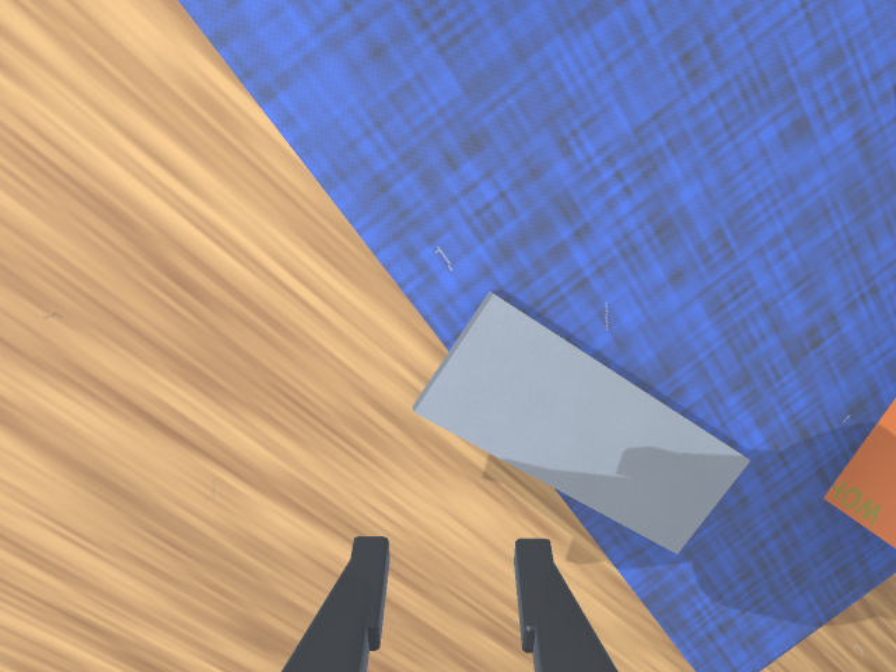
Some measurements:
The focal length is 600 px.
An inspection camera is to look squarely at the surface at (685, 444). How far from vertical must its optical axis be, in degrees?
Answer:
0
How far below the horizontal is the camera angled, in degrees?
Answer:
70
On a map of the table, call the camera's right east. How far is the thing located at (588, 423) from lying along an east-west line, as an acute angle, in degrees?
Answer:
34
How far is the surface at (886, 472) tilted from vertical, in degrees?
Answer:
0
